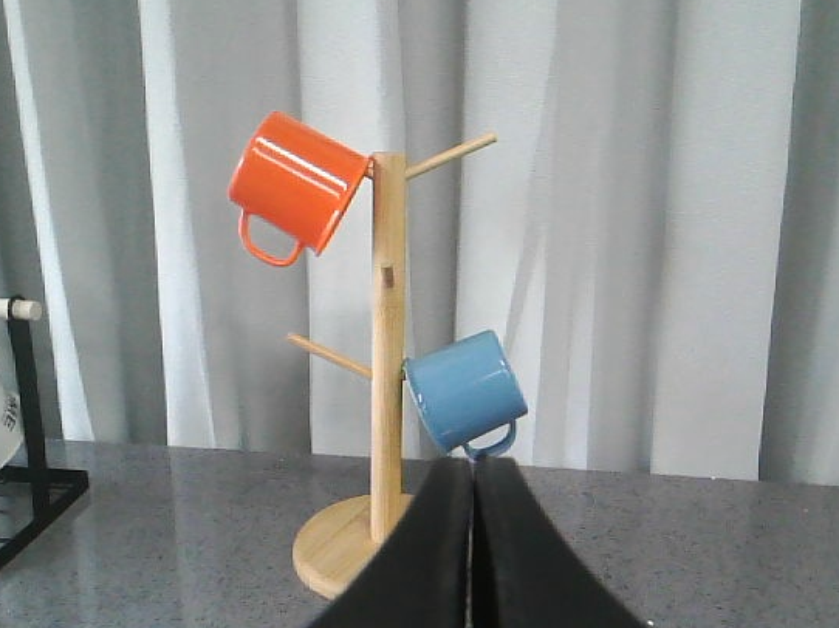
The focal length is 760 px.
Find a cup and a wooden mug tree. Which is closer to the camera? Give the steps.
Cup: pixel (296, 180), depth ≈ 45.7 cm
Wooden mug tree: pixel (341, 539), depth ≈ 56.4 cm
Compare the depths: 45.7 < 56.4
Closer: cup
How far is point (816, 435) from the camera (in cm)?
68.6
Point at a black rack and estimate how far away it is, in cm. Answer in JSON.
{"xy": [51, 489], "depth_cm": 61.5}
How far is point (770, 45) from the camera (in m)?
0.578
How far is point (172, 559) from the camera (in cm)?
54.7
